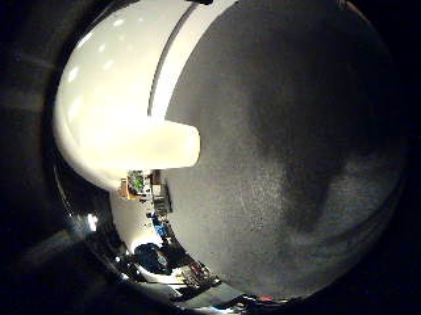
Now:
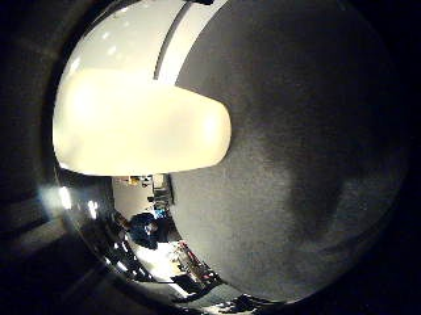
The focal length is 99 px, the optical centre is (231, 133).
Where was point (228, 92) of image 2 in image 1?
[199, 119]
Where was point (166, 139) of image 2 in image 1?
[162, 149]
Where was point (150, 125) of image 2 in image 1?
[155, 142]
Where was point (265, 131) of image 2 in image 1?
[212, 143]
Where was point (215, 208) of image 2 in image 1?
[196, 197]
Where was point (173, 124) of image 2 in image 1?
[165, 141]
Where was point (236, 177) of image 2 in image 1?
[203, 171]
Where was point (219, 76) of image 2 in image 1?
[195, 106]
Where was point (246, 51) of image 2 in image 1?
[208, 90]
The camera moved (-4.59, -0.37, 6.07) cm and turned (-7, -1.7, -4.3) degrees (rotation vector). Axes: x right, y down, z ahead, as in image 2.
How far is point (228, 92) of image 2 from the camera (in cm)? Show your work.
In image 1: (199, 119)
Lens distortion: small
With the camera's turn undone = (199, 119) rotated by (7, 1.7, 4.3) degrees = (203, 104)
Parallax in x = 203 - 228 = -25 px
Pixels from centre = 203 - 231 = -28 px
Depth = (focal length * move right - pixels from centre * move ahead) / parallax = (99 * (-4.59) - (-28) * 6.07) / (-25) = (-454.41 - (-169.96)) / (-25) = -284.45 / (-25) = 11.4 cm
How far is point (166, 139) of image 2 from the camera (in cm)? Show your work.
In image 1: (162, 149)
Lens distortion: too large to triangulate
Depth by eye ≈ 4.9 cm
